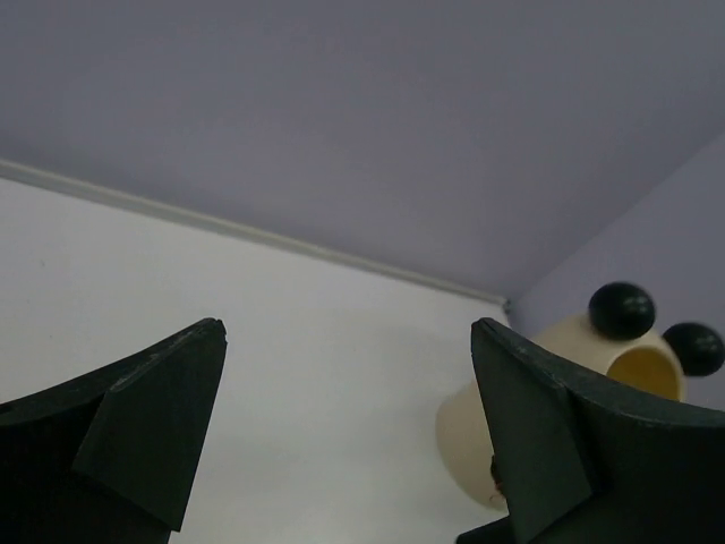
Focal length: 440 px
Measure how far the surface at (300,186) and the surface at (606,409) are from each other.
1: 411 mm 2: 731 mm
2
The surface at (299,185) to the surface at (286,438), how far?
1: 722 mm 2: 410 mm 3: 1271 mm
2
Tell me how far into the scene the surface at (437,417) sits, measured from the camera.
1: 744 mm 2: 3207 mm 3: 1544 mm 4: 358 mm
1
does the camera sit more than 300 mm from the surface at (300,186)
1: No 2: Yes
2
Is the surface at (375,160) at a shallower depth than the surface at (286,438)?
1: No 2: Yes
1
is the surface at (299,185) behind the surface at (606,409) depth-wise
1: No 2: Yes
2
In the actual world, the surface at (375,160) is how far from the surface at (437,417)?
1: 729 mm 2: 445 mm 3: 1961 mm 4: 1196 mm
2
